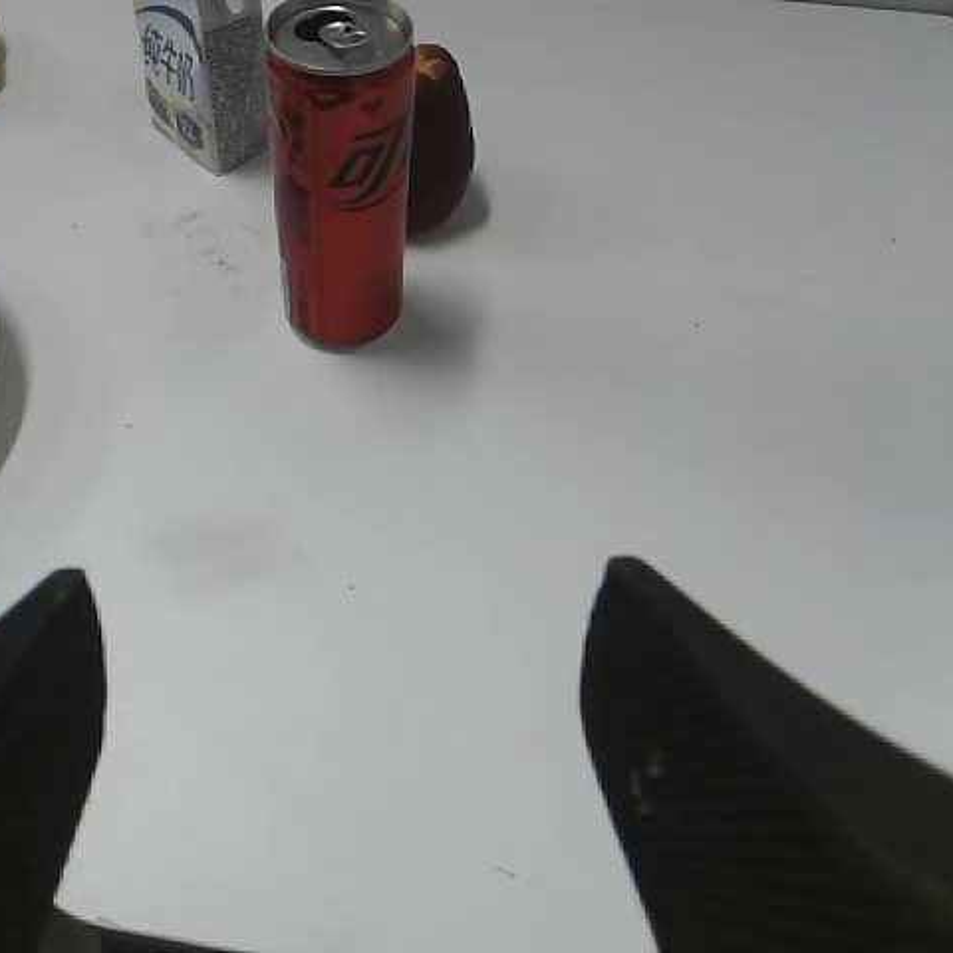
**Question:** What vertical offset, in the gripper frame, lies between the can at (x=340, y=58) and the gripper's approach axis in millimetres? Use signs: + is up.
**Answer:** 54

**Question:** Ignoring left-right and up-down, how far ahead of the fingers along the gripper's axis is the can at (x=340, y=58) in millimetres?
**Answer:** 262

